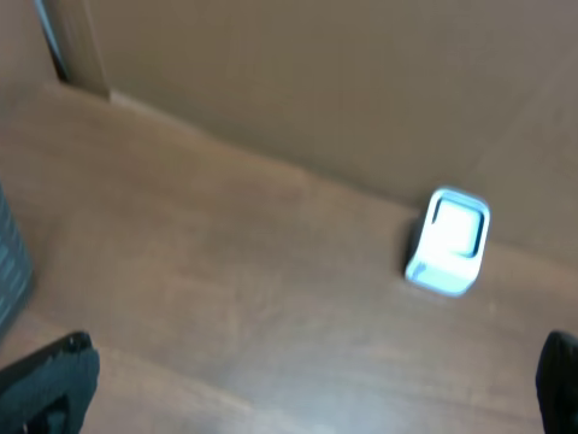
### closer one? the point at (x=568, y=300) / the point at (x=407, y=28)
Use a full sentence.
Of the point at (x=568, y=300) and the point at (x=407, y=28), nearest the camera position is the point at (x=407, y=28).

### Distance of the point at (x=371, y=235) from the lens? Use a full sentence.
The scene depth at the point at (x=371, y=235) is 617 millimeters.

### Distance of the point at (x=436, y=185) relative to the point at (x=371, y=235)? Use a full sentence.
The 3D distance between the point at (x=371, y=235) and the point at (x=436, y=185) comes to 134 millimeters.

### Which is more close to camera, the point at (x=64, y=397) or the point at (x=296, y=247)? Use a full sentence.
The nearer to the camera, of the point at (x=64, y=397) and the point at (x=296, y=247), is the point at (x=64, y=397).

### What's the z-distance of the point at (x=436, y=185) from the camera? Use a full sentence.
The point at (x=436, y=185) sits 624 millimeters from the camera.

